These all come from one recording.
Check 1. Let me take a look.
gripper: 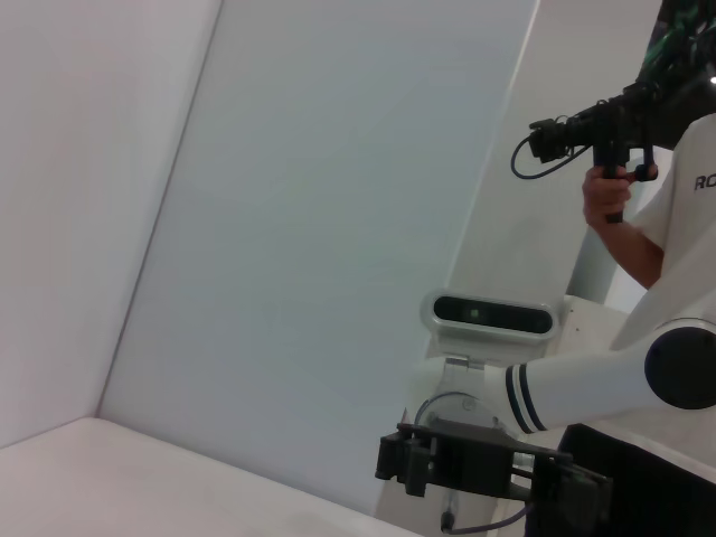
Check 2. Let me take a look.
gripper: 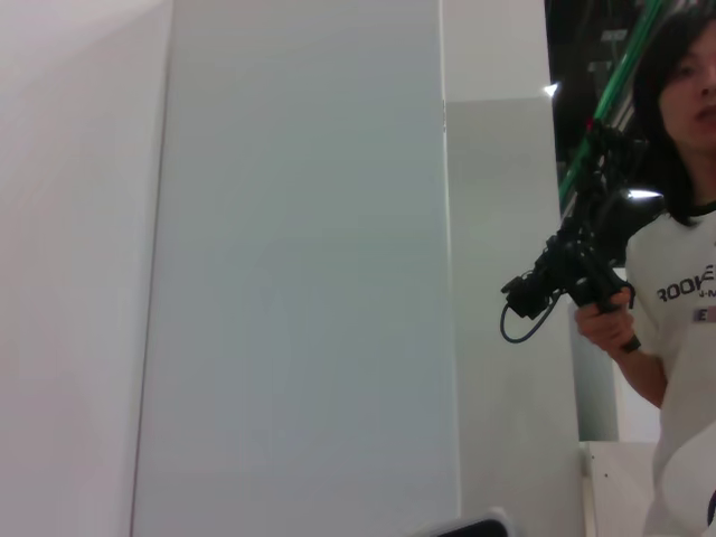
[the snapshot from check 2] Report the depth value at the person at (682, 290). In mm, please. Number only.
1076
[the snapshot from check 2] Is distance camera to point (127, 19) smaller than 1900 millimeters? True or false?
True.
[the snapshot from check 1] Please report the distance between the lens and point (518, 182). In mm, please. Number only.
1881
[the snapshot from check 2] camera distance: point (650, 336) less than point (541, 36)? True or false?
True.
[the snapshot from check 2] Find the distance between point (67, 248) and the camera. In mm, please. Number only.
711
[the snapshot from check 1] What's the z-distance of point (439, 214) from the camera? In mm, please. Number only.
875
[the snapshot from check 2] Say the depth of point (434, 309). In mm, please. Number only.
850
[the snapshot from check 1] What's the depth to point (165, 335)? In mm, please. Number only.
926
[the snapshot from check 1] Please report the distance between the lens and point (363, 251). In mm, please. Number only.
888
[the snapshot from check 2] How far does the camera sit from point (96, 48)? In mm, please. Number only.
780
